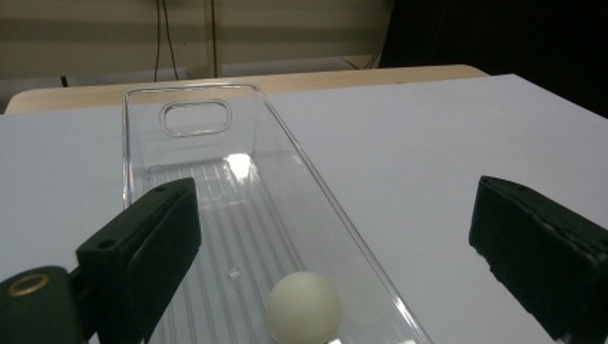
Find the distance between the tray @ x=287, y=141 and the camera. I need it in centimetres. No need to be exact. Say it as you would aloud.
twenty-one centimetres
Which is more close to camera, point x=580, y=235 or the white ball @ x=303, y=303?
point x=580, y=235
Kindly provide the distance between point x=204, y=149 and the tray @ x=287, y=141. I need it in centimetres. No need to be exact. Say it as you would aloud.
eleven centimetres
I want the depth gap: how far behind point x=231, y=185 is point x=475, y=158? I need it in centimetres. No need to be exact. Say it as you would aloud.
nine centimetres
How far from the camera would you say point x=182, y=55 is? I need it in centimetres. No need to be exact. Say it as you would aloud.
one hundred thirty-four centimetres
